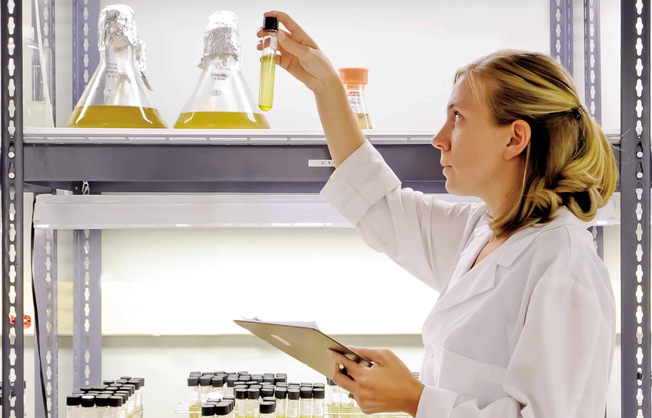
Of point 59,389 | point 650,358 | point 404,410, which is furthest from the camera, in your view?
point 59,389

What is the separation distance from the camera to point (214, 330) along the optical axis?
5.25 feet

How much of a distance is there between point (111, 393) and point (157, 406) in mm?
444

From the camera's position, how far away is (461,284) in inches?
40.4

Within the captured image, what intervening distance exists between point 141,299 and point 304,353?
0.78 metres

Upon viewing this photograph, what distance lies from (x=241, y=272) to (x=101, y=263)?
1.29 ft

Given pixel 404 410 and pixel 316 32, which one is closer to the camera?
pixel 404 410

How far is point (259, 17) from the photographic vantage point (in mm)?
1578

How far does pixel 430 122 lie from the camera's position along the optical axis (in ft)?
5.16

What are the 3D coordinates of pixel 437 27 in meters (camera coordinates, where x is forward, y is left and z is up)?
(1.59, -0.32, 0.52)

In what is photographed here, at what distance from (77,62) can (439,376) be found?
1.22 m

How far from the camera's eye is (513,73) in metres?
0.97

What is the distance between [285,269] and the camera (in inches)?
63.8

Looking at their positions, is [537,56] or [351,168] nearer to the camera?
[537,56]

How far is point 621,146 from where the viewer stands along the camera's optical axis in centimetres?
111

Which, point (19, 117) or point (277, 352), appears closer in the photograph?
point (19, 117)

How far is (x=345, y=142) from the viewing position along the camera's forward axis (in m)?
1.17

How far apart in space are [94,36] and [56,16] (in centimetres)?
11

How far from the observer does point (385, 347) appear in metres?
1.64

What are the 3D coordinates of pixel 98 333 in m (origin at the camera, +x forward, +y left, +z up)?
(1.56, 0.63, -0.35)

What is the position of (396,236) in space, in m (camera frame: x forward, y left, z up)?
(1.24, -0.16, -0.06)

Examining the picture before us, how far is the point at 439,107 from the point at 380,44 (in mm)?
247

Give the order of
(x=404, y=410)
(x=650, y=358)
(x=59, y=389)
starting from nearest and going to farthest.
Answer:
(x=404, y=410) < (x=650, y=358) < (x=59, y=389)
